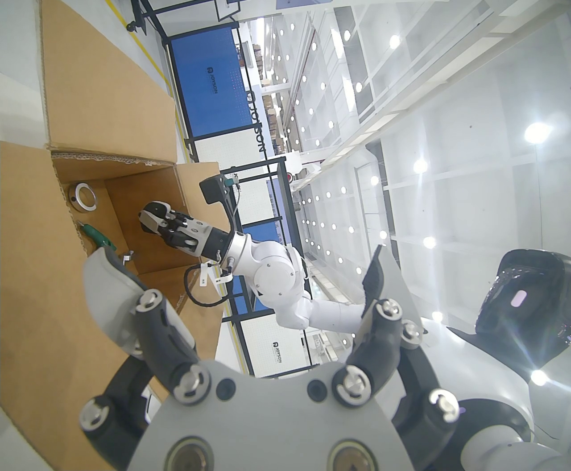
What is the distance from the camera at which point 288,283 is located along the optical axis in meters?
0.37

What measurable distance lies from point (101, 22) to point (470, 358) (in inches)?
112.56

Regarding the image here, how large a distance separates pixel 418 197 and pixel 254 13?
4173 mm

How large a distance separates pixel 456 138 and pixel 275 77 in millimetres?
4308

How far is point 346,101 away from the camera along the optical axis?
4.55 meters

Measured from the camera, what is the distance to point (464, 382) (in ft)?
1.03

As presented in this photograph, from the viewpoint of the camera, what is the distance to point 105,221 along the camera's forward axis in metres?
0.41

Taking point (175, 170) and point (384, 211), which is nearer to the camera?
point (175, 170)

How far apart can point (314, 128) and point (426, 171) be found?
314.5 cm

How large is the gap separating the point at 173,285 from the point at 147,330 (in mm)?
409

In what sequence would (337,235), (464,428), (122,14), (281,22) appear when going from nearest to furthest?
(464,428) → (122,14) → (281,22) → (337,235)

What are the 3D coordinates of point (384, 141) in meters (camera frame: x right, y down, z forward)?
(2.470, -2.172, 4.643)

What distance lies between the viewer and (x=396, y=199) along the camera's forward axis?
15.497ft

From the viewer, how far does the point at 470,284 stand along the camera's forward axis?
3656 mm

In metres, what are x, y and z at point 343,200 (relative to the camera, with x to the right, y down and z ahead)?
(2.007, -1.083, 6.051)

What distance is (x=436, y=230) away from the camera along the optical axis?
13.303 ft

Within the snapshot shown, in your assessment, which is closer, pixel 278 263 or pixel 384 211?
pixel 278 263

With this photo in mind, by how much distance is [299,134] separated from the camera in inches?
237.80

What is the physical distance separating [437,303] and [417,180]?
100.54 inches

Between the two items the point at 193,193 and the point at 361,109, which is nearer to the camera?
the point at 193,193

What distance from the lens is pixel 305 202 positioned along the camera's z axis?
22.496 feet

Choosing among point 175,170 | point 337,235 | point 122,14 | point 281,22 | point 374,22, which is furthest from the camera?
point 337,235

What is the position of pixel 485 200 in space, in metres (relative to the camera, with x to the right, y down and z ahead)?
(3.494, -0.629, 3.315)
